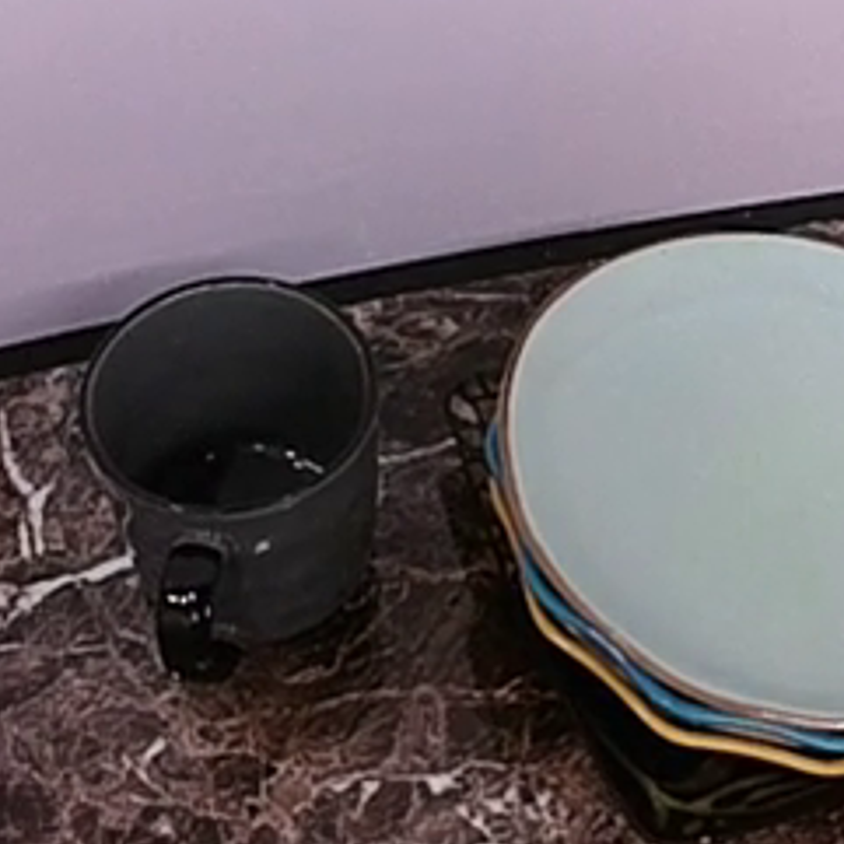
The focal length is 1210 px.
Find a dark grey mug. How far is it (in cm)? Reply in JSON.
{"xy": [232, 390], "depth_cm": 39.7}
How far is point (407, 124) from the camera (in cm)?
47.0
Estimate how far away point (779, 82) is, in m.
0.522
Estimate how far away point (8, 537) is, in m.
0.401
